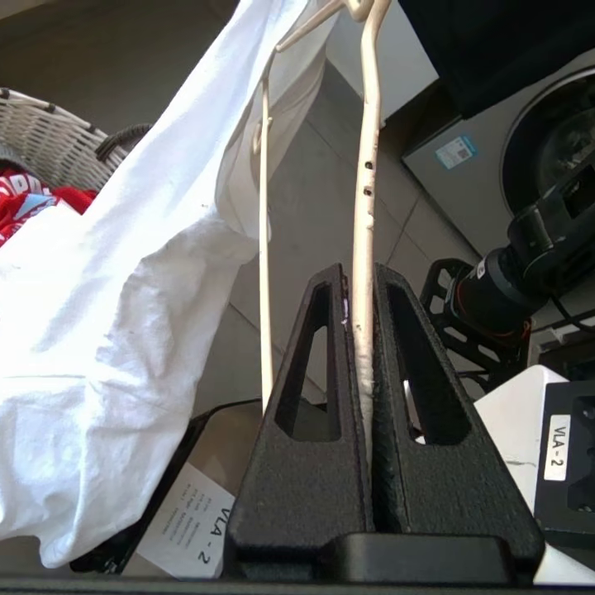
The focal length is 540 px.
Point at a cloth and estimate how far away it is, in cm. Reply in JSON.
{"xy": [103, 300], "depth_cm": 37.5}
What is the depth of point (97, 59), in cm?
105.9
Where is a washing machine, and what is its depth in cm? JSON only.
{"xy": [496, 158], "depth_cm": 137.6}
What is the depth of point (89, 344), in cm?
37.9
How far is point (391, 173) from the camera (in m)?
1.49
